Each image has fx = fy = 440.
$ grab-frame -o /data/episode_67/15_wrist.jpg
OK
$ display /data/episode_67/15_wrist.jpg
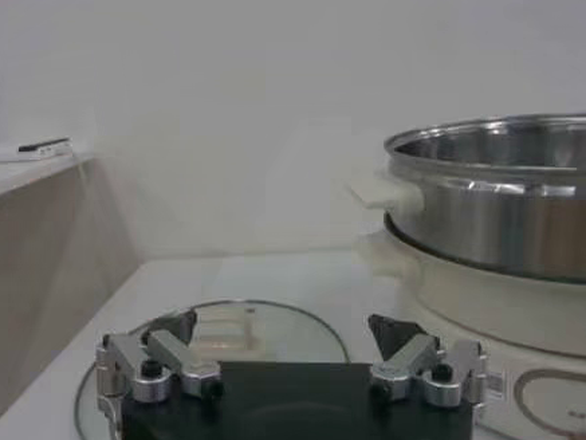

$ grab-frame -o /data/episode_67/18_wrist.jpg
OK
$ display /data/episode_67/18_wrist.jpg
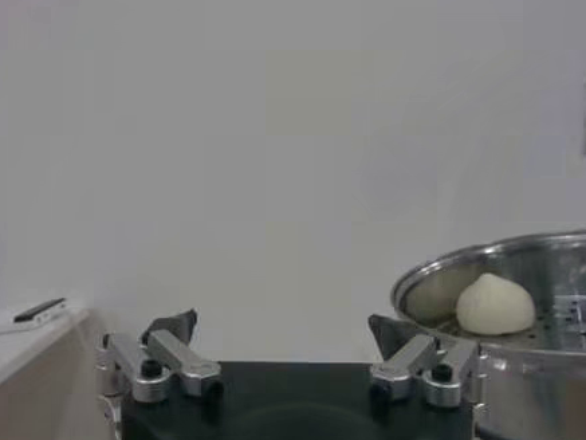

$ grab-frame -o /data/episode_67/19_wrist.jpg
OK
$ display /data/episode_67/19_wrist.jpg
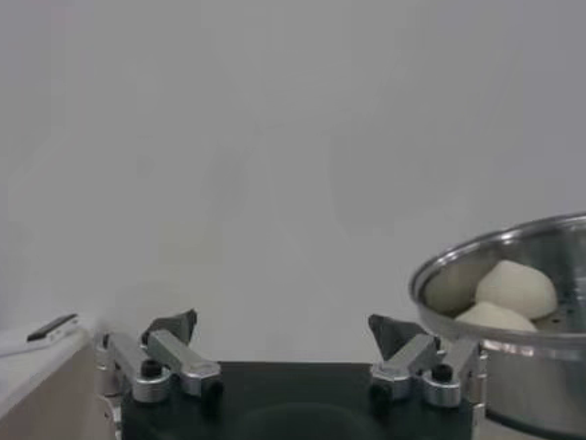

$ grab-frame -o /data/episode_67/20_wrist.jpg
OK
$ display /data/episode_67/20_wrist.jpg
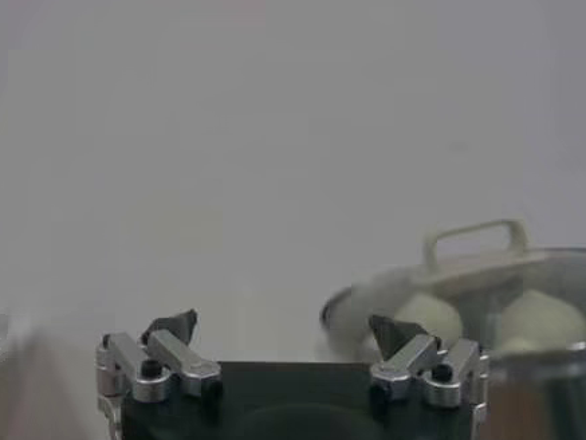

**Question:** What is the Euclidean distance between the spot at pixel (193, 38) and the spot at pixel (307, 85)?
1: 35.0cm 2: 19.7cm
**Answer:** 2

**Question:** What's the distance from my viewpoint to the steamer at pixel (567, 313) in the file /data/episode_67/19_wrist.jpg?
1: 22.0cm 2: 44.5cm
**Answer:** 2

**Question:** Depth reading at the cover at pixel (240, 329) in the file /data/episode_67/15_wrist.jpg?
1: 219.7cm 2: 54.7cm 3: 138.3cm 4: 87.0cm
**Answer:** 2

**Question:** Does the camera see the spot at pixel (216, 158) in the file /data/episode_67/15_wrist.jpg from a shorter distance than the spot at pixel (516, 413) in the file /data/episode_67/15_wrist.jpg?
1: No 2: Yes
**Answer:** 1

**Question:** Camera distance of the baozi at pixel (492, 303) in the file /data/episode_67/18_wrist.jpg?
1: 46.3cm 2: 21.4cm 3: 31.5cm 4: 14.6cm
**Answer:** 1

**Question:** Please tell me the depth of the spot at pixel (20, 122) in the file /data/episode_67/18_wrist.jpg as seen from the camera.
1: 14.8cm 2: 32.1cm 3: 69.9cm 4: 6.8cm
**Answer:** 3

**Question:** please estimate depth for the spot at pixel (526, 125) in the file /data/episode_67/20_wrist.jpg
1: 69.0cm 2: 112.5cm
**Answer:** 1

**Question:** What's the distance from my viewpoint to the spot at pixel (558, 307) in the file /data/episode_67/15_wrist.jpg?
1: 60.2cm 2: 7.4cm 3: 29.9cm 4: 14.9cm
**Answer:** 3

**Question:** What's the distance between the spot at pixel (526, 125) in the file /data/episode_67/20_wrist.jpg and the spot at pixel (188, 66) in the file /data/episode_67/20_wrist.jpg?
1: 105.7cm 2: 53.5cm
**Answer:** 2

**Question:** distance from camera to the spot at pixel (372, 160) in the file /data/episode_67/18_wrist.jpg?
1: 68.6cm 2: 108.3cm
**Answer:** 1

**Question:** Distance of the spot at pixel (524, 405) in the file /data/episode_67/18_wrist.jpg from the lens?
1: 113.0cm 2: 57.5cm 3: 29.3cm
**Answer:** 3

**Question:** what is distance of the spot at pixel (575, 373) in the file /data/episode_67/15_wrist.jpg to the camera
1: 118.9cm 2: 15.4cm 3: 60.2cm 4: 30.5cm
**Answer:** 4

